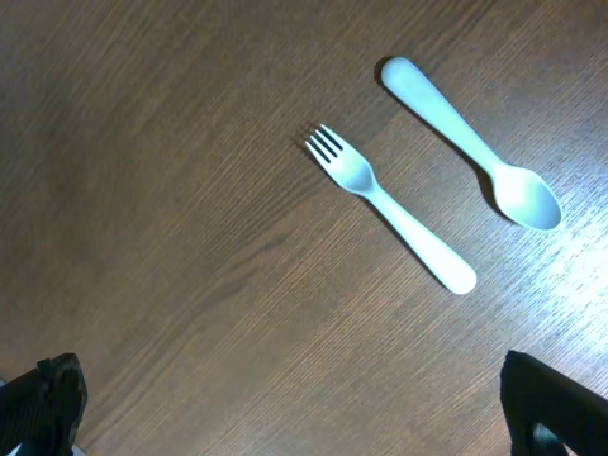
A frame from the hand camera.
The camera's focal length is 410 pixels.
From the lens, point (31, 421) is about seventy-four millimetres away.
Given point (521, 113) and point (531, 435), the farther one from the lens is point (521, 113).
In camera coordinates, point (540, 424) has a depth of eighty-three millimetres.
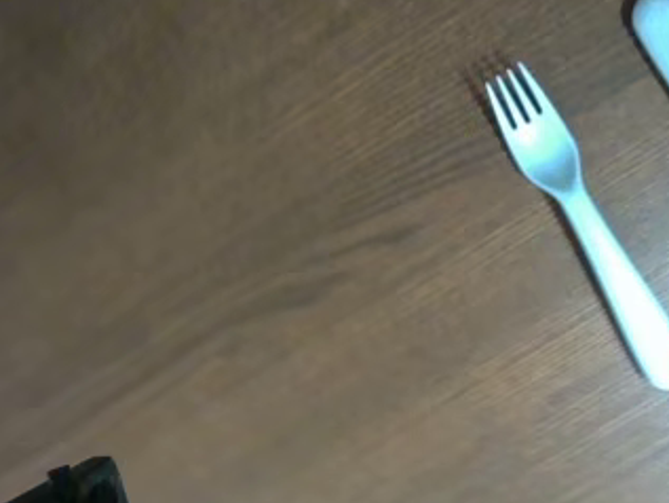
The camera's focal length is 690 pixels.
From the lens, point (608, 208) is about two hundred eighty-five millimetres away.
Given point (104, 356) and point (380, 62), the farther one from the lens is point (104, 356).
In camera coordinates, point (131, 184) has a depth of three hundred twenty millimetres.
